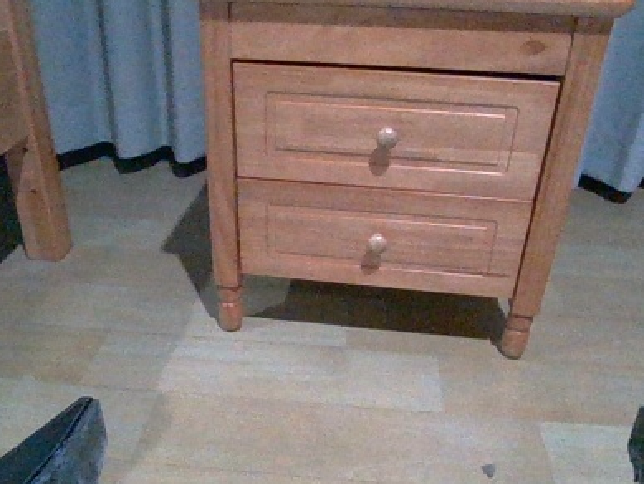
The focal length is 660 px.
Please report the distance between the lens and pixel column 512, row 161. [cm]
=> about 78.1cm
Camera-to-pixel column 427, row 115 range (cm)?
=> about 76.9cm
Estimate the distance from the camera to pixel column 591, row 416. [cm]
=> about 83.4cm
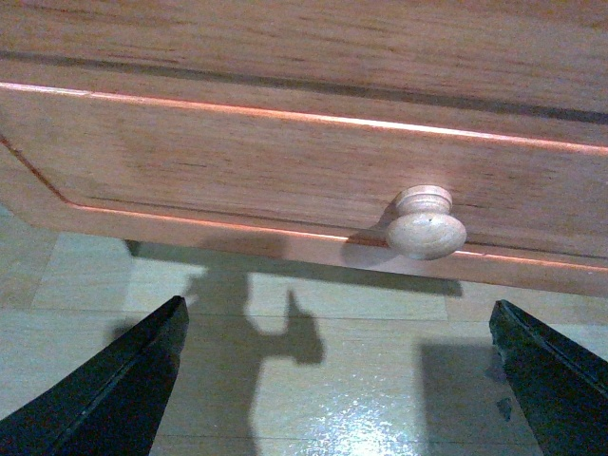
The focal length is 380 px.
Please report the distance between the lens and pixel column 270, row 420. [cm]
=> about 38.5cm
Camera-to-pixel column 335, row 99 range (cm)?
=> about 10.0cm
Estimate the distance from the camera to pixel column 510, row 99. [cm]
=> about 9.3cm
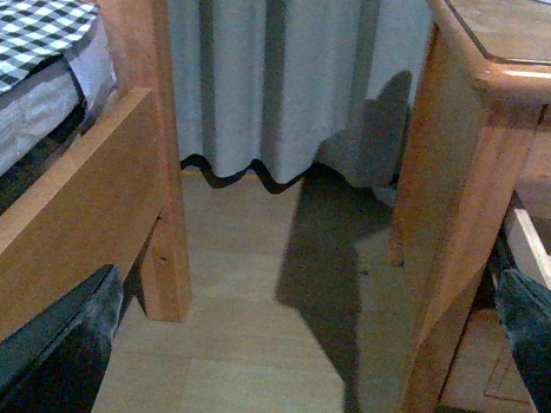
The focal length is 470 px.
Please report the distance between the lens and pixel column 334, row 407. [cm]
=> about 64.2cm
Camera-to-pixel column 161, row 220 range (cm)?
=> about 60.2cm
Estimate the distance from the camera to pixel column 456, row 300. [cm]
=> about 45.2cm
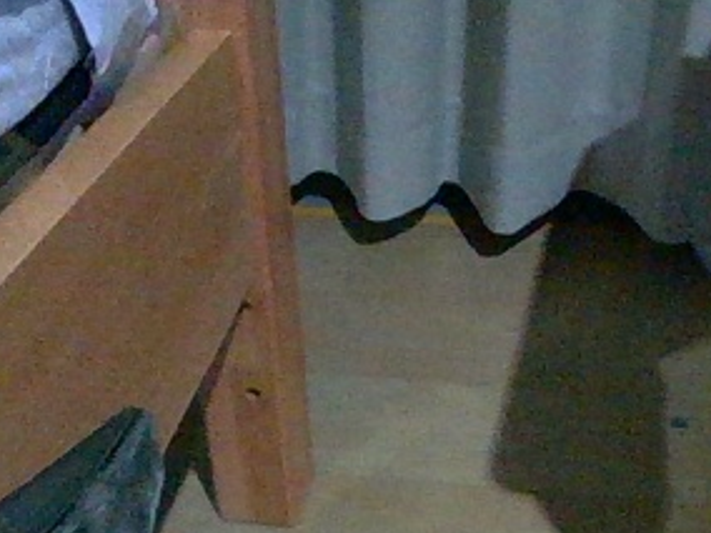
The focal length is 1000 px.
Please report the distance between the lens and pixel column 329, row 148. [cm]
=> about 106.1cm
Camera-to-pixel column 511, row 521 range (cm)?
=> about 75.6cm
Estimate the distance from the camera to pixel column 118, row 141. [cm]
=> about 42.7cm
